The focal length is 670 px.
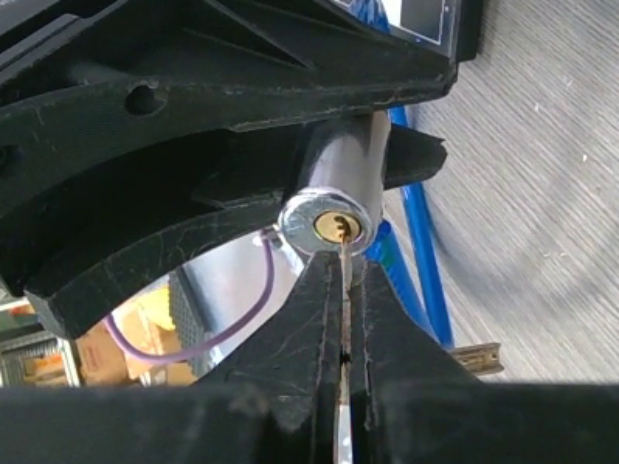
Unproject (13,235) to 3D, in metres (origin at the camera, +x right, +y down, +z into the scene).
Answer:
(-0.074, 0.000, 0.175)

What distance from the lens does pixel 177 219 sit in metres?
0.191

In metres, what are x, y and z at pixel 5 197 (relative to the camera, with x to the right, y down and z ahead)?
(-0.066, -0.008, 0.153)

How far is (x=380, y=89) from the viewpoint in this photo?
6.77 inches

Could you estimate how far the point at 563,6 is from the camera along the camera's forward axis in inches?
10.66

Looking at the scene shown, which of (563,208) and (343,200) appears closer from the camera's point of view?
(343,200)

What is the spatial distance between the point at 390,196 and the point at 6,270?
279mm

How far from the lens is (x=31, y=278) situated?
0.604 feet

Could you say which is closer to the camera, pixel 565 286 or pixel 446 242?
pixel 565 286

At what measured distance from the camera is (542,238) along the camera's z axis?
318 millimetres

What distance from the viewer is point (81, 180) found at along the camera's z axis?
187 mm

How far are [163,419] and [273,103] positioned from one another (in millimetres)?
141

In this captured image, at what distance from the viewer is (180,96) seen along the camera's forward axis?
0.531 ft

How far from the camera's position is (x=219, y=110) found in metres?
0.167

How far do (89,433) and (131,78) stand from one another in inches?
5.29

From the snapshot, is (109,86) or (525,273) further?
(525,273)

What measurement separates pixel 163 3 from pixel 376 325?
0.402ft

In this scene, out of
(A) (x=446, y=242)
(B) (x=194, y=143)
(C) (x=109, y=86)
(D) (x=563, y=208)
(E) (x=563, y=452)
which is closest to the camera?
(E) (x=563, y=452)

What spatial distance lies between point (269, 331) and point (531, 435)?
6.8cm

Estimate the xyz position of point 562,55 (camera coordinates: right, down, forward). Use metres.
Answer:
(0.110, -0.077, 0.278)

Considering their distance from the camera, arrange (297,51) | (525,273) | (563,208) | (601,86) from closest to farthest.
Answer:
(297,51) < (601,86) < (563,208) < (525,273)

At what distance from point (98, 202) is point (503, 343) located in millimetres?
248

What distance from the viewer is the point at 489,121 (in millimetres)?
332
